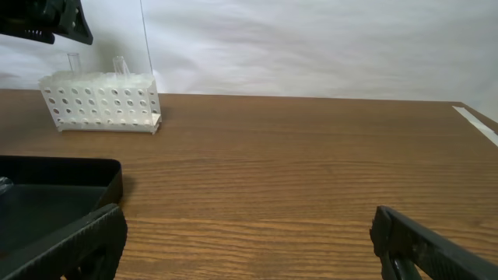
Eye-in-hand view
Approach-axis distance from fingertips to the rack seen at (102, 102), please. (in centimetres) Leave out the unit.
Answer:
34.4
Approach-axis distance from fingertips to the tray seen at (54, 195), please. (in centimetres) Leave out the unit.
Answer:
17.8
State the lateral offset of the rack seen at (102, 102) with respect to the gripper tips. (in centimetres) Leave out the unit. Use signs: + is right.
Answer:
-26.0
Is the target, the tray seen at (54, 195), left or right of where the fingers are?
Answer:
left
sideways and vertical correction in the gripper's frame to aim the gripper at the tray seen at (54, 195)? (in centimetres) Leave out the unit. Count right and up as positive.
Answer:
[-25.4, -14.2]
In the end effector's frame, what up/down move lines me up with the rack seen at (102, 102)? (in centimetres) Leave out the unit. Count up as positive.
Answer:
-7.4
